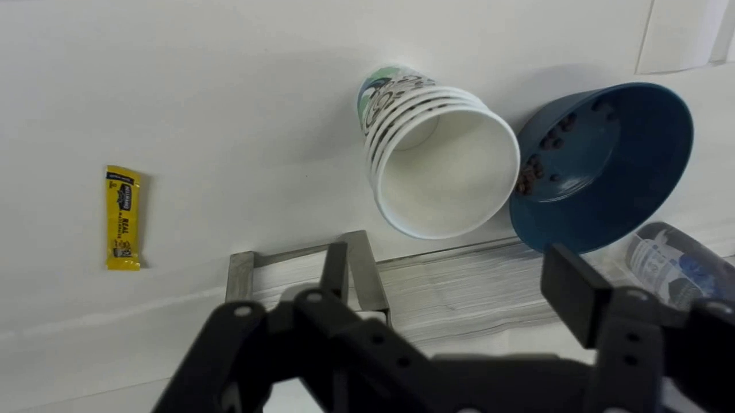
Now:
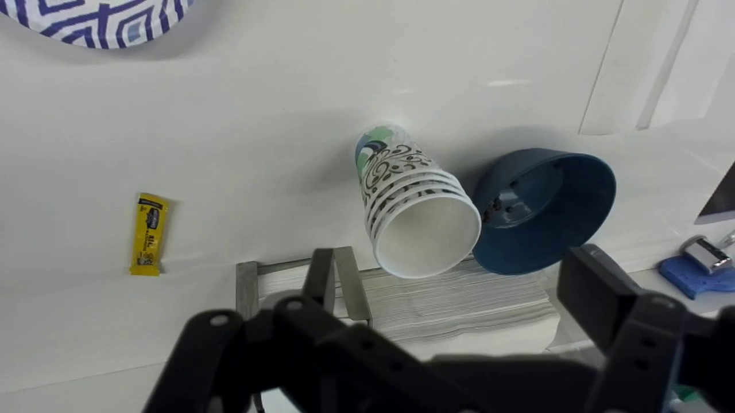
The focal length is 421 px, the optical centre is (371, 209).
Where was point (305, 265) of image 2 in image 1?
[310, 254]
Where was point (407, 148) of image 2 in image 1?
[417, 77]
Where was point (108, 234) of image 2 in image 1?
[76, 219]
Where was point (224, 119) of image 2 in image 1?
[195, 65]
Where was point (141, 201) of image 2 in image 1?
[109, 175]
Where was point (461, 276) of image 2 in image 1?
[502, 263]
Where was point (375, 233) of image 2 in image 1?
[375, 172]
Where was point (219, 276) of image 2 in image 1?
[212, 271]
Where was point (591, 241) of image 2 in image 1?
[660, 219]
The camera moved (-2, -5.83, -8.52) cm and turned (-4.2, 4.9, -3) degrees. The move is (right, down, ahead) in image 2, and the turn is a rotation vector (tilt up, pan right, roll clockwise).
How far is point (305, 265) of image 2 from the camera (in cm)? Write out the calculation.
Same point in image 1: (310, 254)
Lens distortion: small
With the camera's turn undone = (310, 254) rotated by (4.2, -4.9, 3) degrees = (272, 219)
Disparity in y = 219 - 265 = -46 px
Pixels from centre = 219 - 209 = 10 px
Depth = (focal length * move down - pixels from centre * move ahead) / disparity = (421 * (-5.83) - 10 * (-8.52)) / (-46) = (-2454.43 - (-85.2)) / (-46) = -2369.23 / (-46) = 51.5 cm
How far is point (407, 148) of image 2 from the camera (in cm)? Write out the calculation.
Same point in image 1: (417, 77)
Lens distortion: small
With the camera's turn undone = (417, 77) rotated by (4.2, -4.9, 3) degrees = (389, 45)
Disparity in y = 45 - 148 = -103 px
Pixels from centre = 45 - 209 = -164 px
Depth = (focal length * move down - pixels from centre * move ahead) / disparity = (421 * (-5.83) - (-164) * (-8.52)) / (-103) = (-2454.43 - 1397.28) / (-103) = -3851.71 / (-103) = 37.4 cm
